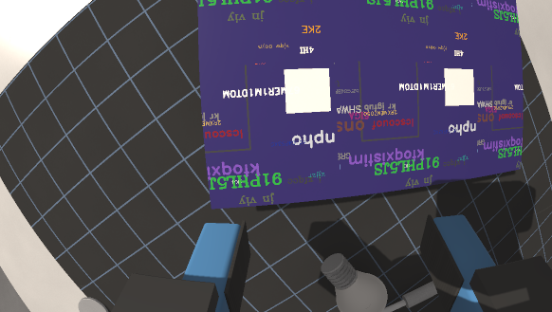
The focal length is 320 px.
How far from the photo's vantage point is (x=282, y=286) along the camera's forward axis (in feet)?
0.543

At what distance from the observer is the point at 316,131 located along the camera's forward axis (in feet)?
0.418

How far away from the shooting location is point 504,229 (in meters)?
0.175

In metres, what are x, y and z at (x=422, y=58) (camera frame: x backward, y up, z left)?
(-0.125, 0.043, -0.065)

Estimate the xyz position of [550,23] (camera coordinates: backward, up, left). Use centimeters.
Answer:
(-15.2, 9.3, -19.7)

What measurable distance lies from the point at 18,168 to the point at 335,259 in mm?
183

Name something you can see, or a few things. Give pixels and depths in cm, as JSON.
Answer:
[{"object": "coin", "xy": [93, 311], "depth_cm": 15.8}, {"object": "plug", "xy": [413, 298], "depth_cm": 16.7}, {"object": "bulb", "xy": [355, 289], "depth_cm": 14.5}, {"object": "book", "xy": [355, 51], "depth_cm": 12.3}]

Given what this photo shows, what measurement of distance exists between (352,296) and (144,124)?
0.132 m

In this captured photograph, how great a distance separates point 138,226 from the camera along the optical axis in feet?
0.501

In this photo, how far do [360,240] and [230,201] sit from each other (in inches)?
3.07

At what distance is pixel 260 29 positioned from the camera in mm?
118

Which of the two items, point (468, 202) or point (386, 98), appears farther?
point (468, 202)

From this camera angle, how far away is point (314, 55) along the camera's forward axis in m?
0.122

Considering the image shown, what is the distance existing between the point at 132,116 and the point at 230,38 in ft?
0.209

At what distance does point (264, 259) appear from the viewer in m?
0.161

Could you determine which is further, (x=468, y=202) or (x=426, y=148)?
(x=468, y=202)

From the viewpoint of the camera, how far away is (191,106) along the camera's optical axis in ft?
0.473
